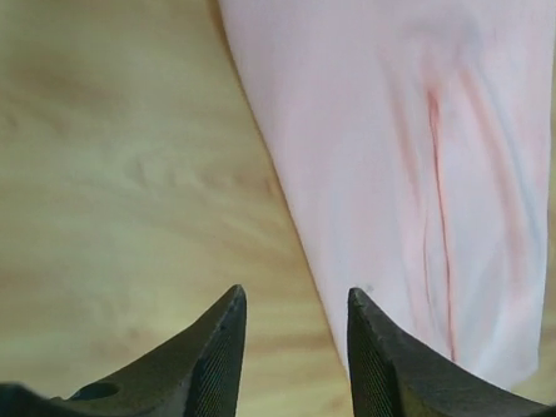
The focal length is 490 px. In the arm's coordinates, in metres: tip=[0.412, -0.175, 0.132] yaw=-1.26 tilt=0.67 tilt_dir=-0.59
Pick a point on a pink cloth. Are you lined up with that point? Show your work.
Pink cloth: at (392, 49)
Where the gripper would land if it went straight down: (168, 181)
Offset right in the picture ~ 0.124 m
Offset up in the picture ~ 0.057 m
Picture right, in the arm's axes = (cos(yaw), sin(yaw)) = (cos(-1.26), sin(-1.26)) = (0.306, -0.952)
Picture up, in the arm's axes = (-sin(yaw), cos(yaw)) = (0.952, 0.306)
Move = offset right * picture right + offset up * picture up = 0.124 * (0.306, -0.952) + 0.057 * (0.952, 0.306) = (0.092, -0.101) m
Goal = tip + move = (0.412, -0.175) + (0.092, -0.101) = (0.504, -0.276) m
Distance to move = sqrt(0.092**2 + (-0.101)**2) = 0.137 m
Lined up (within 0.02 m)? 0.137 >= 0.02, so no
